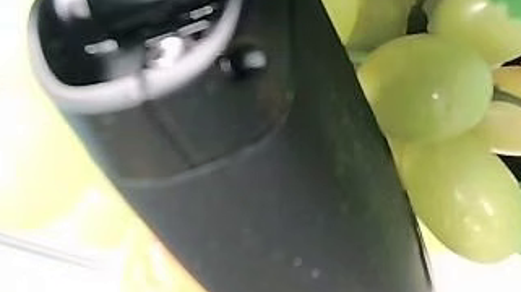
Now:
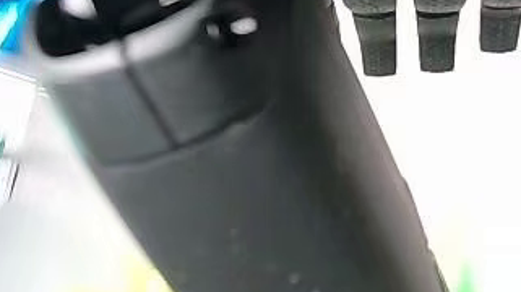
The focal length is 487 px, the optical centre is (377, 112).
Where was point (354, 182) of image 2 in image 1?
on the gripper
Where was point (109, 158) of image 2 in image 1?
on the gripper
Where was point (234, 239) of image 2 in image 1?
on the gripper
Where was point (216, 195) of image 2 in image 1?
on the gripper
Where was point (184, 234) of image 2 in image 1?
on the gripper
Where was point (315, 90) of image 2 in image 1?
on the gripper
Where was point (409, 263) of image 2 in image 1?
on the gripper
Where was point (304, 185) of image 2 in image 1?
on the gripper
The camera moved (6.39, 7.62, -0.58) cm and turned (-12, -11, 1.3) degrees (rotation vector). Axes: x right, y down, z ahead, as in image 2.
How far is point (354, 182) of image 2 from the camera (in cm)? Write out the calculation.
Same point in image 1: it moves with the camera, so can't triangulate
Depth ≈ 7.1 cm
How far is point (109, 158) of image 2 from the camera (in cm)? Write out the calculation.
Same point in image 1: it moves with the camera, so can't triangulate
Depth ≈ 5.8 cm
